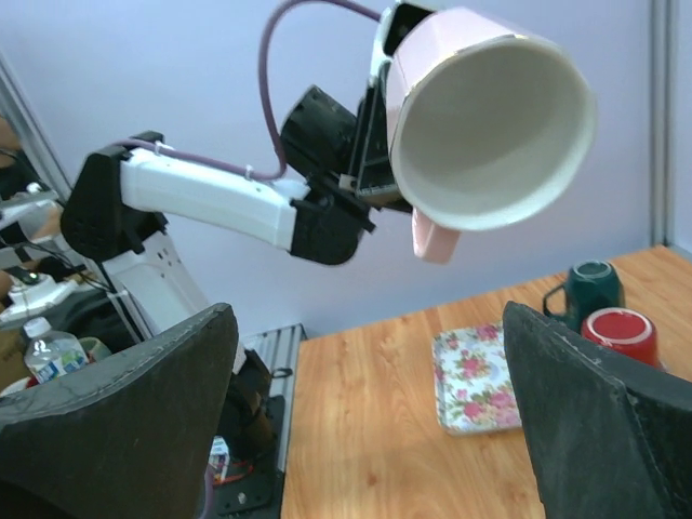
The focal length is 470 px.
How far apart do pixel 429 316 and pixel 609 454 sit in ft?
2.55

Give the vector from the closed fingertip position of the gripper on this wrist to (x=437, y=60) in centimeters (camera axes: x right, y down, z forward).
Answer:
(3.2, -9.2, 2.2)

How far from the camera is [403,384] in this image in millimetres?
705

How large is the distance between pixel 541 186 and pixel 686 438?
0.16 metres

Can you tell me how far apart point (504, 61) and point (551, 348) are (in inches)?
5.35

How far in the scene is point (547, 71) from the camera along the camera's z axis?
18.1cm

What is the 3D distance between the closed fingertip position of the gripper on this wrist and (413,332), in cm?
68.4

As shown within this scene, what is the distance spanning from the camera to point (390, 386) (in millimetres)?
710

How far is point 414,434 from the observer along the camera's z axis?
24.12 inches

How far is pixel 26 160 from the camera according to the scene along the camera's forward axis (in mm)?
820

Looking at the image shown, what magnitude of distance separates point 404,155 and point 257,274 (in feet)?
2.40

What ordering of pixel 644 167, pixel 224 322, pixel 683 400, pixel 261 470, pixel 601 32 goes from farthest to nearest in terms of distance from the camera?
pixel 644 167
pixel 601 32
pixel 261 470
pixel 224 322
pixel 683 400

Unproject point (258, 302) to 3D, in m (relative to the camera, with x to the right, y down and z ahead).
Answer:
(-0.168, 0.084, 0.923)

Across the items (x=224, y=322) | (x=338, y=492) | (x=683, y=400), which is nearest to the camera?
(x=683, y=400)

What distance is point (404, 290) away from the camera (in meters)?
0.92

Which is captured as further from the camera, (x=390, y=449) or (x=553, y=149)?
(x=390, y=449)

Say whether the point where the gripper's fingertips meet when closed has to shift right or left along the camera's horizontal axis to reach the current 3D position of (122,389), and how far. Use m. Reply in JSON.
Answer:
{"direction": "left", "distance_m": 0.041}

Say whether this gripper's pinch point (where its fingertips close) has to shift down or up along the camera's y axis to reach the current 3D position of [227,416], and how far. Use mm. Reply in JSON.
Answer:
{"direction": "down", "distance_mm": 183}

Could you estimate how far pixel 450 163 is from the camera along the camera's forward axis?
8.41 inches

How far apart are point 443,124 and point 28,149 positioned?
807 millimetres

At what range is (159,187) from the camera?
468mm

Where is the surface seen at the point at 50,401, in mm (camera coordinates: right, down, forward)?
(-45, 22, 73)

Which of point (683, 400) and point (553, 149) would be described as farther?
point (553, 149)

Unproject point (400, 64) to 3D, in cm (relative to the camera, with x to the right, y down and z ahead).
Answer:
(2.7, -9.4, 22.0)

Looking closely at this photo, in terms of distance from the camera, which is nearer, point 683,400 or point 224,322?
point 683,400

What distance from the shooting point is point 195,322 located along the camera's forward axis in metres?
0.12

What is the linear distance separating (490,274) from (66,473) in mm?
895
